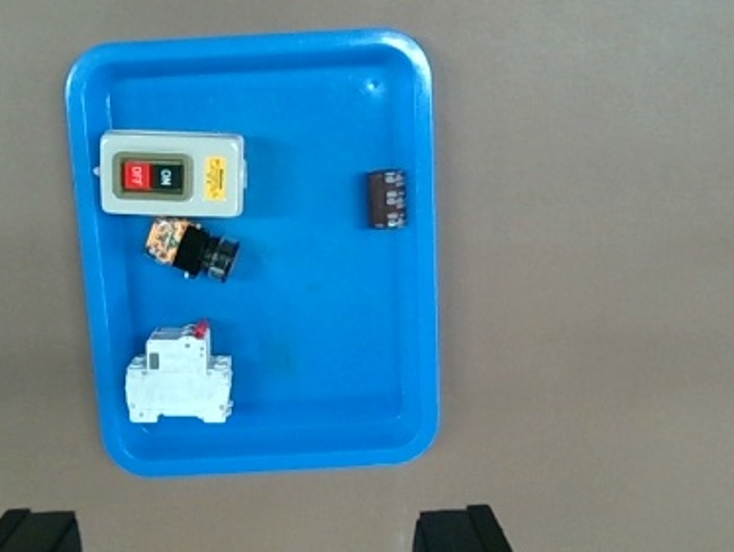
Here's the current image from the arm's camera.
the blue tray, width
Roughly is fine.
26 cm
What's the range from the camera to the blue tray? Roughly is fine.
61 cm
